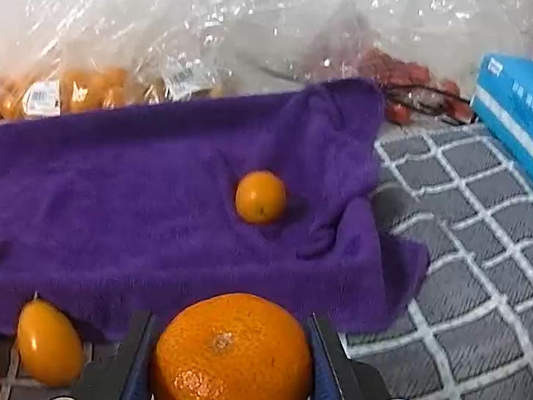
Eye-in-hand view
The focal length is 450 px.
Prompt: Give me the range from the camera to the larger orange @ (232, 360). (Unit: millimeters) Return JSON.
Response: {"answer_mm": 94}

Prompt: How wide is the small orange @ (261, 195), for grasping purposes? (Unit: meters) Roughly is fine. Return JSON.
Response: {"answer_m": 0.03}

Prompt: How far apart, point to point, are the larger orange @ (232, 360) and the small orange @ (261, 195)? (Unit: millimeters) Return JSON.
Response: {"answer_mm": 175}

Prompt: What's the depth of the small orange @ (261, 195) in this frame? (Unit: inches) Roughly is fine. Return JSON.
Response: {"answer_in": 10}

